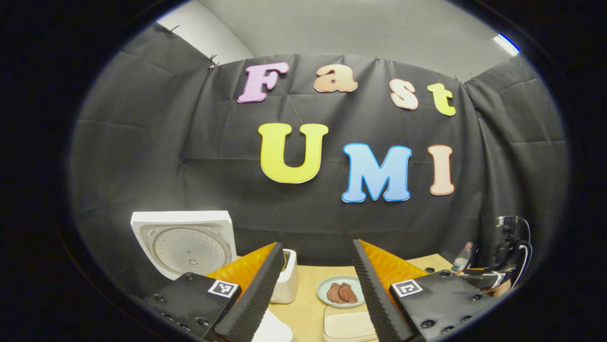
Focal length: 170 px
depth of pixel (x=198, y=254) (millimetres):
314
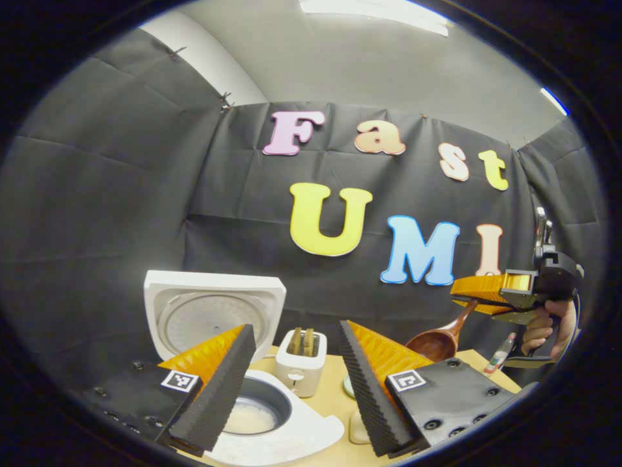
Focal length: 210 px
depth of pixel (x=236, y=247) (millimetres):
886
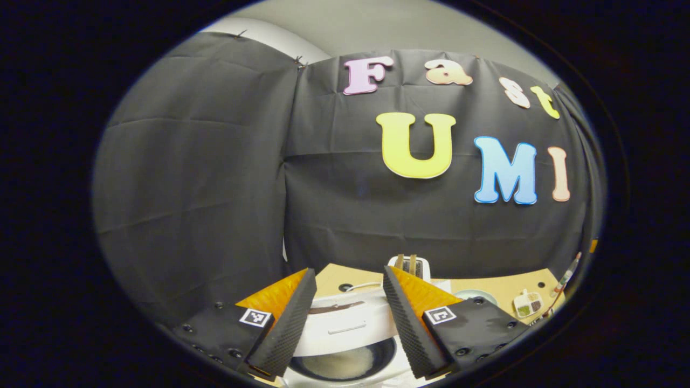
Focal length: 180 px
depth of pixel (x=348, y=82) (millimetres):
772
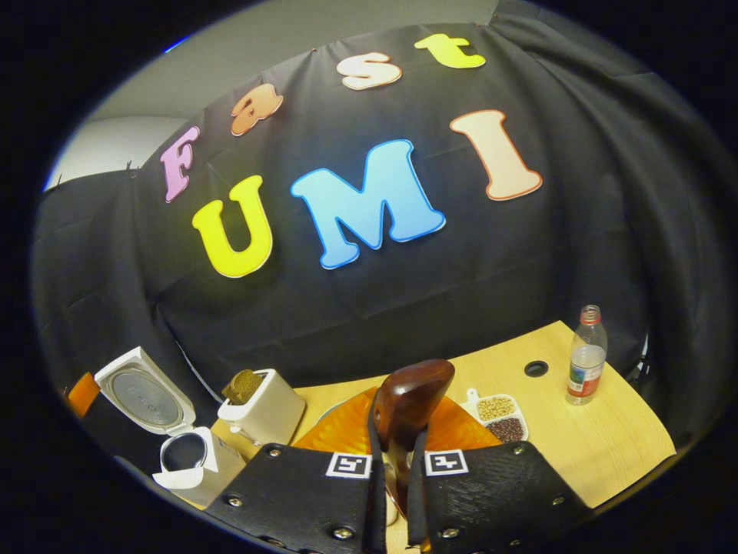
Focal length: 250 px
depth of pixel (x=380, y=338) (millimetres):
665
